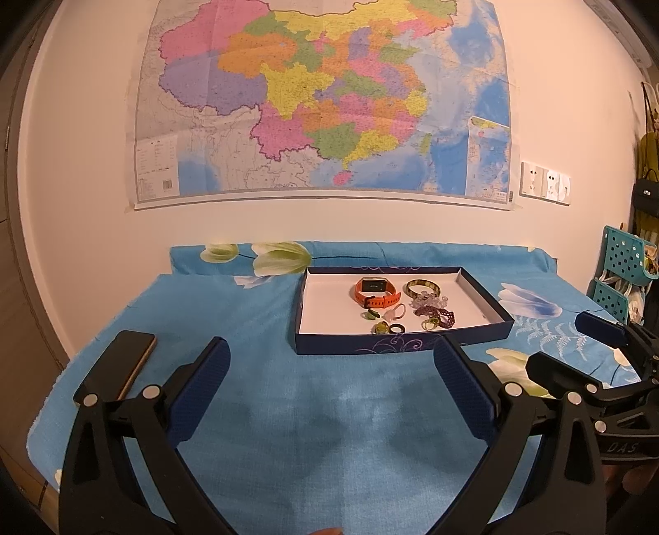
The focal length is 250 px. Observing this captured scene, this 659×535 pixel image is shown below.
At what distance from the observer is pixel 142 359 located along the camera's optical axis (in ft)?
0.77

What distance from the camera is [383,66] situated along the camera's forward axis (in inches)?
15.30

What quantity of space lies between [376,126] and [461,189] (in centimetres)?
23.3

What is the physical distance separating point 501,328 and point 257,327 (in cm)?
33.5

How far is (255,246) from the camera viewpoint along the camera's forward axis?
1.683ft

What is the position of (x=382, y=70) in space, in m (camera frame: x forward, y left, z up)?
(0.393, -0.103, 0.393)

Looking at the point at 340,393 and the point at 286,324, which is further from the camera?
the point at 286,324

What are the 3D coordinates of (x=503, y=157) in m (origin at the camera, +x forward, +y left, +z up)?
(0.465, -0.412, 0.259)

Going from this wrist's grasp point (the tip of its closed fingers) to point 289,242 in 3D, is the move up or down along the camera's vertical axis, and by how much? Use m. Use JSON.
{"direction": "up", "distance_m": 0.083}

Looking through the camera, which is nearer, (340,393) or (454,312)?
(340,393)

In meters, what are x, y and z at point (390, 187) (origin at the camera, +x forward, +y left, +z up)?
(0.493, -0.121, 0.161)

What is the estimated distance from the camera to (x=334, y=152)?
1.515ft

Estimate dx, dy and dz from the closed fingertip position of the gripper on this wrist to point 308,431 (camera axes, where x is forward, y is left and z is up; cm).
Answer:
(6.0, 2.0, -11.3)

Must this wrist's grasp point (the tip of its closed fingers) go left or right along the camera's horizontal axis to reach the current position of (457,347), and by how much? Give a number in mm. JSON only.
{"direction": "right", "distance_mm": 53}

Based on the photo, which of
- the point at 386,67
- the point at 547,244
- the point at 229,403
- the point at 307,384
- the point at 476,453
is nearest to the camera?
the point at 476,453

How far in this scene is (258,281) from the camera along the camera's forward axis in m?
0.45

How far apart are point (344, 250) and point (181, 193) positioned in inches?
15.06

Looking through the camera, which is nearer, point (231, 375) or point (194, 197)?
point (231, 375)

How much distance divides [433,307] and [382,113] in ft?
1.23

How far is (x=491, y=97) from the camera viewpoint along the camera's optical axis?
406 mm

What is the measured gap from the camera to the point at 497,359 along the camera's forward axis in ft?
0.84

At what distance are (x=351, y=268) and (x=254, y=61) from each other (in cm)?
47.0

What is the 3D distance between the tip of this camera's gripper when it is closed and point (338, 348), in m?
0.16

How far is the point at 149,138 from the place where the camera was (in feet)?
1.37

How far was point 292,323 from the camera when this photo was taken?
342mm

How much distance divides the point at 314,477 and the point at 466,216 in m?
0.57

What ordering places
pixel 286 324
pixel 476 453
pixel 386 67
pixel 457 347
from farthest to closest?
pixel 386 67
pixel 286 324
pixel 476 453
pixel 457 347
